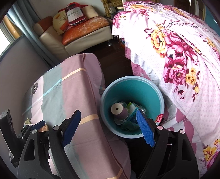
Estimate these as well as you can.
**quick q: the bin near 132,88 under 30cm from the cam?
A) Yes B) No**
B)

**The trash near 119,111: less than 57cm from camera?
A) Yes B) No**
A)

**Range to the spot at 51,89?
A) 11.0cm B) 15.9cm C) 33.1cm D) 22.9cm**
C)

**Give me the range from the camera to the spot at 136,84.
A) 20.2cm B) 35.2cm**
B)

